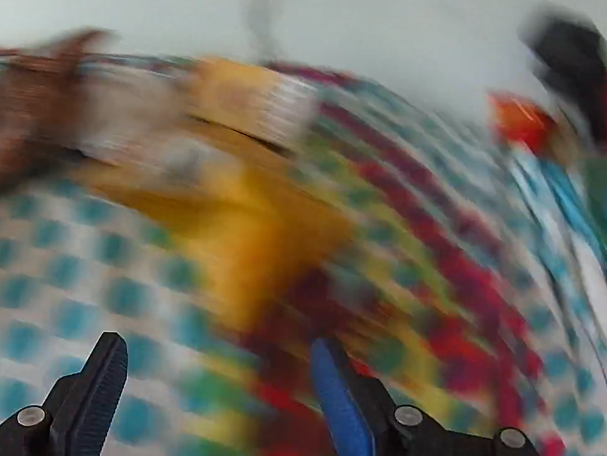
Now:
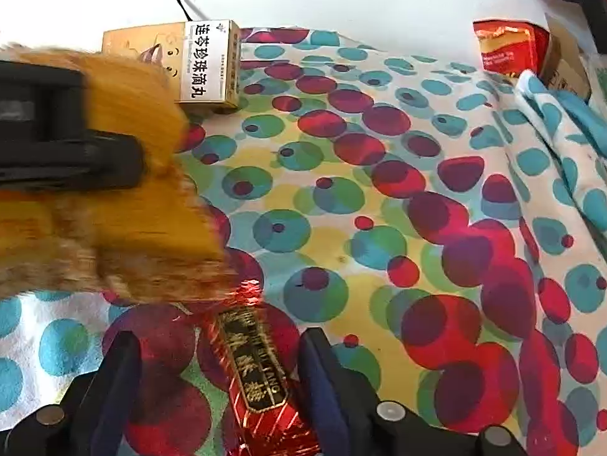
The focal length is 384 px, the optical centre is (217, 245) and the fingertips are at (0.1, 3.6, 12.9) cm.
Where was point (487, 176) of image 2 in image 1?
[483, 232]
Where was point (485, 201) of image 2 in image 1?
[479, 251]
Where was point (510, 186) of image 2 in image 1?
[498, 242]
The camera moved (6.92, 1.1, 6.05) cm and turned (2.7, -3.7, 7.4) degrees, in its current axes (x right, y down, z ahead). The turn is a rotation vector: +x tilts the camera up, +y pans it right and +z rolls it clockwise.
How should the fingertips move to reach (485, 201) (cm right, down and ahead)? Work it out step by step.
Match in image 1: (479, 251)
Lens distortion: too large to triangulate
Depth by eye ~ 15.1 cm
Right of the camera ~ 12.9 cm
Down from the camera ~ -2.1 cm
Offset = (right, down, depth) - fingertips = (12.9, -2.1, 15.1) - (0.1, 3.6, 12.9) = (12.8, -5.7, 2.2) cm
Between the fingers? no
